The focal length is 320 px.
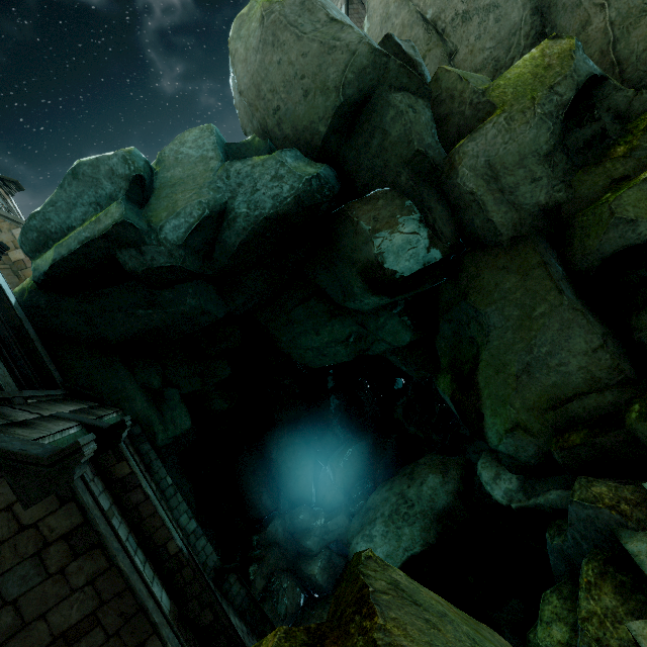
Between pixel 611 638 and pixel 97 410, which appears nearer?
pixel 611 638

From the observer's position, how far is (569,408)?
7.57 metres

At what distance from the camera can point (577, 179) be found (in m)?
8.03

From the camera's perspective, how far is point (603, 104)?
26.7 feet

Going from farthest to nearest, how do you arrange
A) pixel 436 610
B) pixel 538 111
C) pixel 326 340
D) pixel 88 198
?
pixel 326 340 → pixel 88 198 → pixel 538 111 → pixel 436 610

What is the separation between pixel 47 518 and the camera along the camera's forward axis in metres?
3.94

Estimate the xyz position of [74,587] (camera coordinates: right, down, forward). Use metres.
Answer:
(-3.02, 3.20, 3.92)

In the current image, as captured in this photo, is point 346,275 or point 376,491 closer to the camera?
point 346,275

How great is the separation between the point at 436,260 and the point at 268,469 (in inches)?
686

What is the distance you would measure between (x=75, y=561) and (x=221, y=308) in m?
7.52

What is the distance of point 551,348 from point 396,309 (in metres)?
4.77

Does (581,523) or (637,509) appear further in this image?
(581,523)

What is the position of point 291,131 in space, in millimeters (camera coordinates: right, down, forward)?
(-894, -5376, 9078)

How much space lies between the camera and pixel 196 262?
933 cm

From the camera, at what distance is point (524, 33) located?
1012cm

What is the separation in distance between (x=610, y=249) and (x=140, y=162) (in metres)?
11.4

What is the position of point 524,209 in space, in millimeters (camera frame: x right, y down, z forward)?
(5244, -2972, 8453)

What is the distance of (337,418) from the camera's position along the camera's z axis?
22.6 metres

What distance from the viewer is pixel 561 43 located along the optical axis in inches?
308

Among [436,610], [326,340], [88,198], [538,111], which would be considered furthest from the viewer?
[326,340]

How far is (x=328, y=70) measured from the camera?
7977 mm

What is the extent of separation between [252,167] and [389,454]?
1957 centimetres

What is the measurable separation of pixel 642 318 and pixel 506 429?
3.80m
